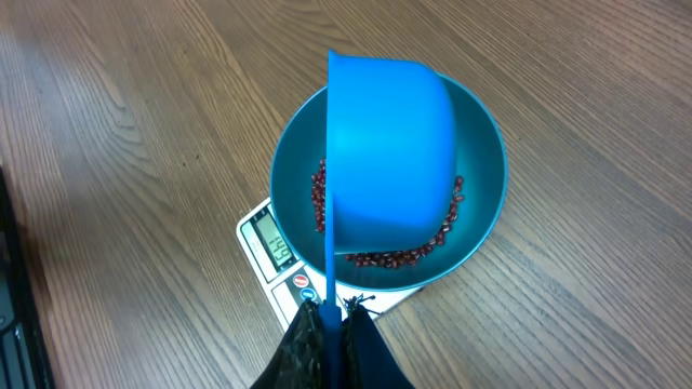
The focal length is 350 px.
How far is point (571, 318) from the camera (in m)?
0.279
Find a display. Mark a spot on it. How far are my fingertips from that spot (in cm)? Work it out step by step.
Where the fingertips would meet: at (341, 321), depth ≈ 9.5 cm
Display: at (273, 243), depth ≈ 34.6 cm
Forward = object depth - fingertip depth = 34.6 - 9.5 = 25.1 cm
Right of the fingertips ≈ -6.8 cm
Down from the fingertips ≈ 1.5 cm
Straight-line distance = √(forward² + right² + down²) = √(25.1² + (-6.8)² + 1.5²) = 26.0 cm
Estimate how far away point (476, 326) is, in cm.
29.4
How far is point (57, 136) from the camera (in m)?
0.493
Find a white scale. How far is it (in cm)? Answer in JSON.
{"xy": [292, 282], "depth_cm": 32.8}
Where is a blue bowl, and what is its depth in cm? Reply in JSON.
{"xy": [481, 155], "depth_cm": 25.8}
